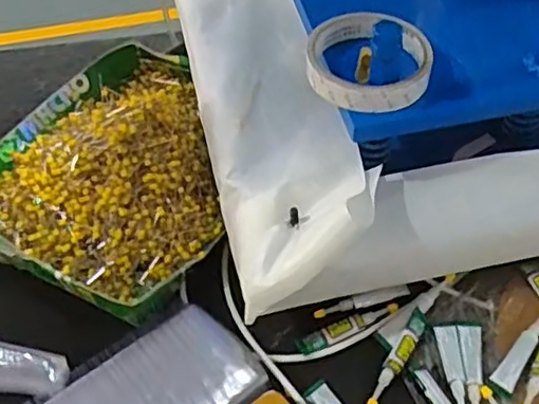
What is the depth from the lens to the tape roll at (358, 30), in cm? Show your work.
Opposite edges: (306, 62), (433, 62)
Real size across the line of sight ≈ 9.0 cm
Size in pixels = 433 − 306 = 127 px
Focal length ≈ 650 px
Depth = focal length × real size / size in pixels = 650 × 9.0 / 127 = 46.1 cm
